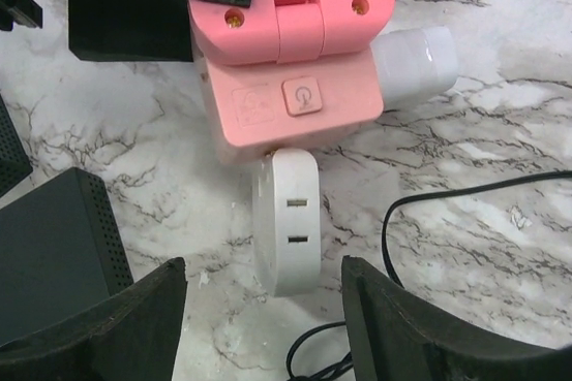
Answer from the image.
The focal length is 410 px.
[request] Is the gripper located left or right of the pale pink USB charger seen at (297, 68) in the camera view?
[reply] Left.
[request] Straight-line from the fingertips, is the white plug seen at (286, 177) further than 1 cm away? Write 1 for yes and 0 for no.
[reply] 1
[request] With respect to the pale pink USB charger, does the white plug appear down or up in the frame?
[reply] Down.
